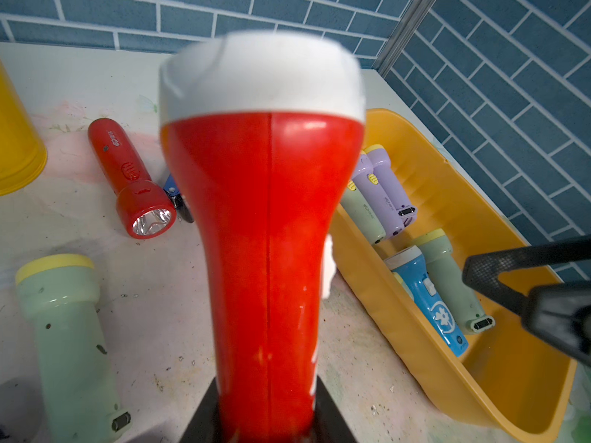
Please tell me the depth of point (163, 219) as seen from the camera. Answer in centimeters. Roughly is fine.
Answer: ~22 centimeters
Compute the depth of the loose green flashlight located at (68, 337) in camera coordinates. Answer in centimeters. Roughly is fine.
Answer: ~14 centimeters
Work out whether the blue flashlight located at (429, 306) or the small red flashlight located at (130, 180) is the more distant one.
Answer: the blue flashlight
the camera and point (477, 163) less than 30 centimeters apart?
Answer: no
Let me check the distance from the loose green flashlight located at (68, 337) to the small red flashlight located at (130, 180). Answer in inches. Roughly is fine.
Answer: ~5 inches
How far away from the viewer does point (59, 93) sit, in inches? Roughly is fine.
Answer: ~10 inches
